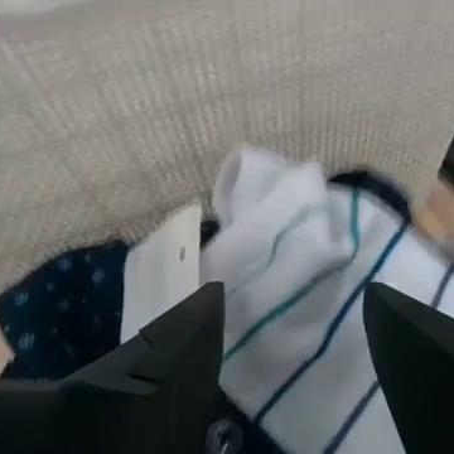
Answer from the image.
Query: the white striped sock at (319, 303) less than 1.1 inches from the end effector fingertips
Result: yes
